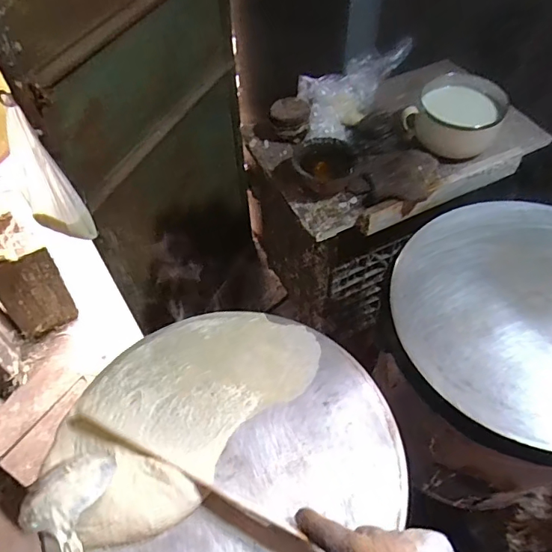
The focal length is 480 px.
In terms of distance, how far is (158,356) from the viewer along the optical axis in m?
0.617

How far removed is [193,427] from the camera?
21.92 inches

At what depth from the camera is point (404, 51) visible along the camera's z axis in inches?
35.33

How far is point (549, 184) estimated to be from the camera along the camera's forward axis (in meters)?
1.116

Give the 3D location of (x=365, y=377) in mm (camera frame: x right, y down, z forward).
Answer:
(112, 127, 597)

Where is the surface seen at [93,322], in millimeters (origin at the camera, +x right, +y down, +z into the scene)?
(-712, 180, 1860)

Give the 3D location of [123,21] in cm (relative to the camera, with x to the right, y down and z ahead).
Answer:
(-29.9, -49.7, 92.9)

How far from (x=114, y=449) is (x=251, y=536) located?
17.8 centimetres

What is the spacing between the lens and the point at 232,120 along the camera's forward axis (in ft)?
4.849

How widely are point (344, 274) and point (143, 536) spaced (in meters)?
0.653

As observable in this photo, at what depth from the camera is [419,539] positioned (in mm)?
418

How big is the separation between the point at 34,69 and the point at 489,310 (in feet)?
2.687

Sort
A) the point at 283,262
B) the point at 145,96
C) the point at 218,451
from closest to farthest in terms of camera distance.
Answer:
the point at 218,451 → the point at 145,96 → the point at 283,262

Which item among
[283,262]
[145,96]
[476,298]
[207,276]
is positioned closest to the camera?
[476,298]

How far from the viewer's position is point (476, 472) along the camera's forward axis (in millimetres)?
739

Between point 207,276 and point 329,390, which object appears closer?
point 329,390

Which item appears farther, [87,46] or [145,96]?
[145,96]

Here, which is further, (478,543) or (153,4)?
(478,543)

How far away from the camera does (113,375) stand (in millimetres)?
613

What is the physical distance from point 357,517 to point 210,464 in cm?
16.7

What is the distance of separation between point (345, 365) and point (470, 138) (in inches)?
21.01

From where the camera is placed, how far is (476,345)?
2.066ft

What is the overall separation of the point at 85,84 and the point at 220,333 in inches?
23.61
